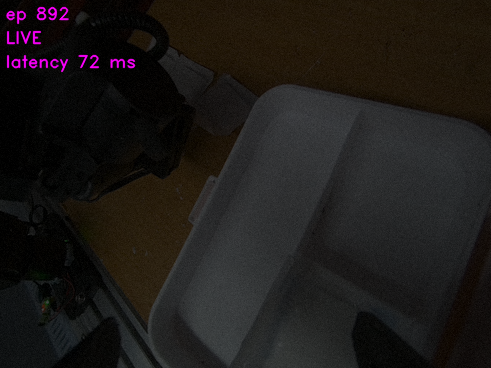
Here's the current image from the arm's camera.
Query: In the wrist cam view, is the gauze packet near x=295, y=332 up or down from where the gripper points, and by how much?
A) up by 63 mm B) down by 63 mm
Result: B
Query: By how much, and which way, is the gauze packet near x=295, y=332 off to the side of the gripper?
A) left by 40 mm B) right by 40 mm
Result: B
